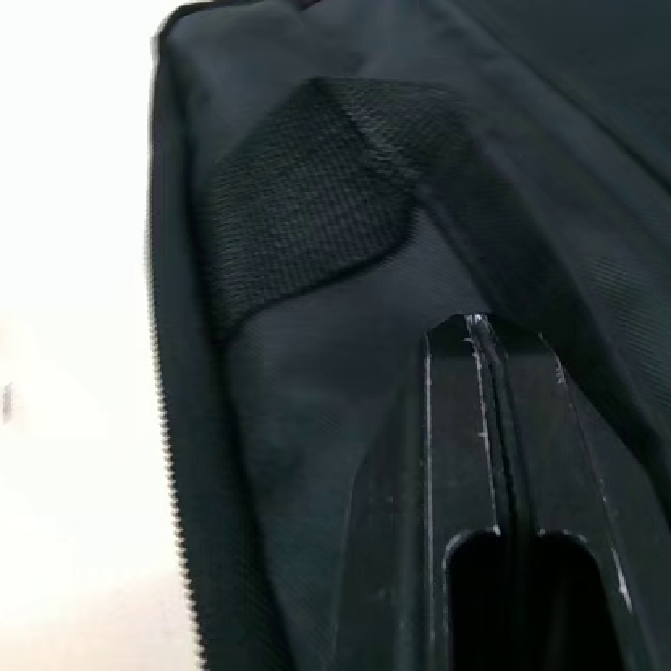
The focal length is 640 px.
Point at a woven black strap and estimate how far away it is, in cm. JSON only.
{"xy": [308, 193], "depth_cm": 12.2}
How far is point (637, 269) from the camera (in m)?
0.105
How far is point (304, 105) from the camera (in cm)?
13.1
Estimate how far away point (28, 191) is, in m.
0.194
